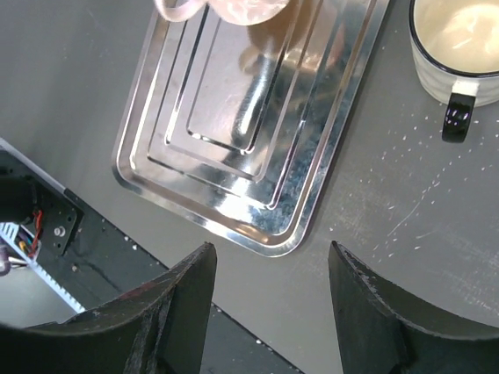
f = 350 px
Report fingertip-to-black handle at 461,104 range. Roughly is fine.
0.16 meters, roughly.

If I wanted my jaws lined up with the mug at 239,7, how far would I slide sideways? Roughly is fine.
That's 0.03 meters to the left.

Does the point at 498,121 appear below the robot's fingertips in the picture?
No.

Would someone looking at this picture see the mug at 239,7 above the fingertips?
Yes.

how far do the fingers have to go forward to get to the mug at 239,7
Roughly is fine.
Around 0.24 meters to go.

